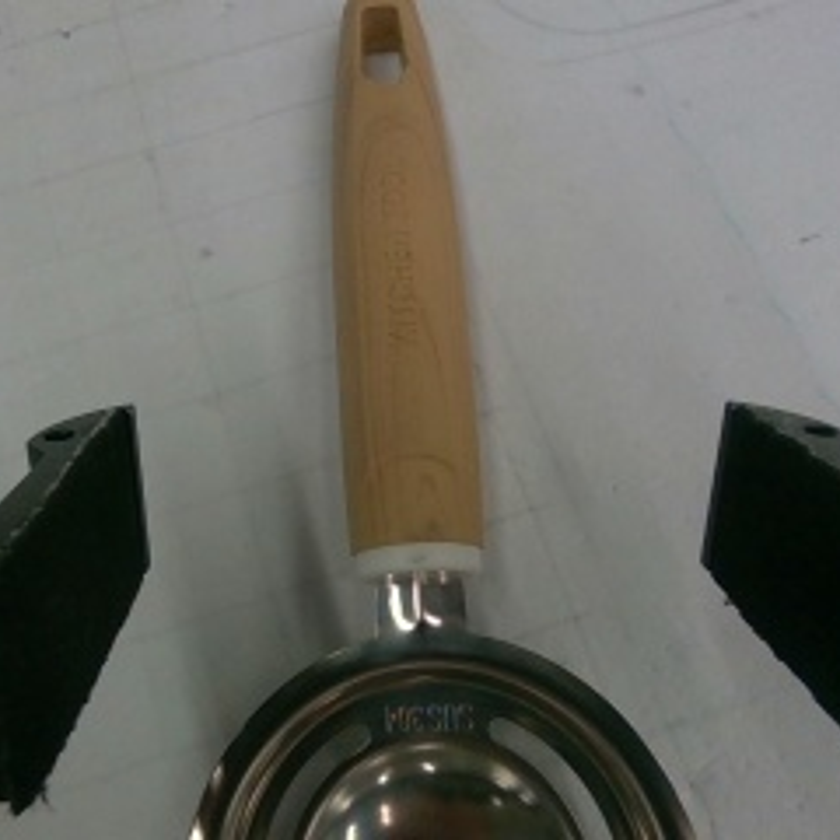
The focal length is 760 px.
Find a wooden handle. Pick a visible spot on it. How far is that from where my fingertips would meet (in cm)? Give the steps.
Where the fingertips would meet: at (405, 477), depth: about 11.2 cm
Wooden handle: at (411, 442), depth: about 11.9 cm
Ahead = object depth - fingertip depth = 11.9 - 11.2 = 0.7 cm
Right of the fingertips: about 0.1 cm
Down from the fingertips: about -0.5 cm
Straight-line distance = sqrt(ahead^2 + right^2 + down^2) = sqrt(0.7^2 + 0.1^2 + (-0.5)^2) = 0.9 cm
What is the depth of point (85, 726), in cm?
12.7
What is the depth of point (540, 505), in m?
0.14
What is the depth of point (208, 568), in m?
0.14
